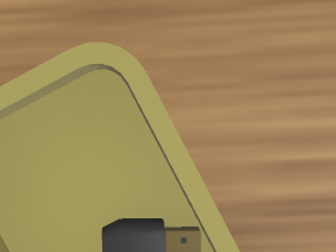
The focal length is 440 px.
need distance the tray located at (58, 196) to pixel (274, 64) approximately 8.8cm
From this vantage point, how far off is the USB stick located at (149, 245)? approximately 14.8cm
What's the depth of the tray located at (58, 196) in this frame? approximately 15.2cm
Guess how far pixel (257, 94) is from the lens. approximately 15.9cm
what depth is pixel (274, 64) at approximately 15.9cm
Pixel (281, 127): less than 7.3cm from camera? no
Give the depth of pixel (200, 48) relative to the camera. approximately 15.6cm
